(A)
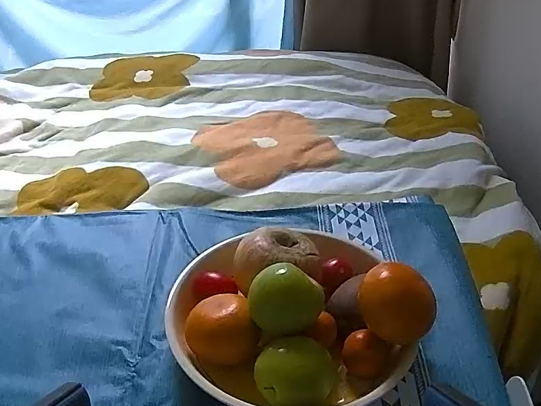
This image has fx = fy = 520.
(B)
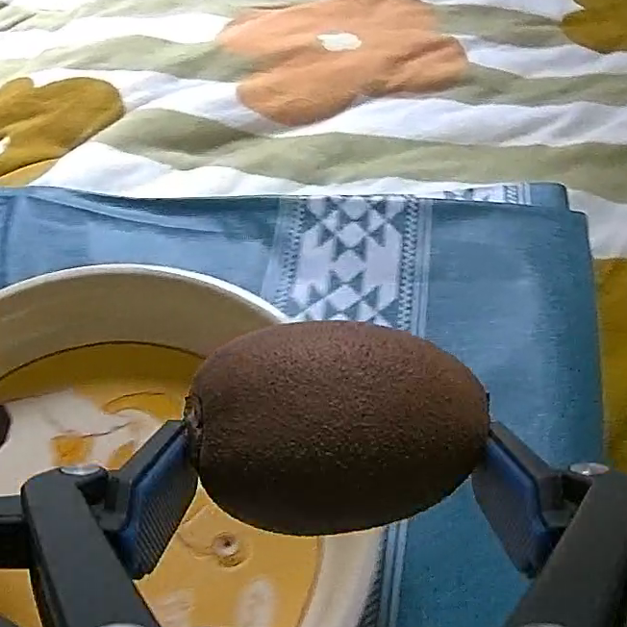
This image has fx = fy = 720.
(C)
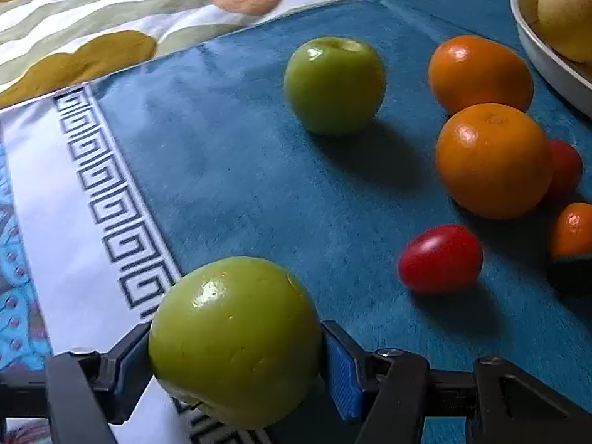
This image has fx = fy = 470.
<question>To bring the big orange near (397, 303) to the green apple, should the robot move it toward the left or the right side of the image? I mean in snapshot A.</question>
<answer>left</answer>
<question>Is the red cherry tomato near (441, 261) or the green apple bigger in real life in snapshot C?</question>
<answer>green apple</answer>
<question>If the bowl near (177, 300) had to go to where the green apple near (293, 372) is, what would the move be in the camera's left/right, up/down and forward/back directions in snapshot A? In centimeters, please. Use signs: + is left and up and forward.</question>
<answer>-9, -4, -7</answer>
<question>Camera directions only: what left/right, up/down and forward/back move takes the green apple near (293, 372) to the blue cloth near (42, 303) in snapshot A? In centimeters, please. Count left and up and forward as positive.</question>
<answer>22, 4, 11</answer>
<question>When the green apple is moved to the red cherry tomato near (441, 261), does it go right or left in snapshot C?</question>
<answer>right</answer>
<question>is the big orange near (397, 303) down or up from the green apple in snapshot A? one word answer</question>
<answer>up</answer>
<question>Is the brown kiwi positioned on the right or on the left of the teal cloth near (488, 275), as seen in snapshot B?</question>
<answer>left</answer>
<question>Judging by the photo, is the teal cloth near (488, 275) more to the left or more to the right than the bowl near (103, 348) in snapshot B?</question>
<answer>right</answer>
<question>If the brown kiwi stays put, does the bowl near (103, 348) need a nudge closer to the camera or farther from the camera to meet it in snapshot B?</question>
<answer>closer</answer>
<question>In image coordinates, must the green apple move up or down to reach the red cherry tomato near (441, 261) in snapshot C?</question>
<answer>up</answer>
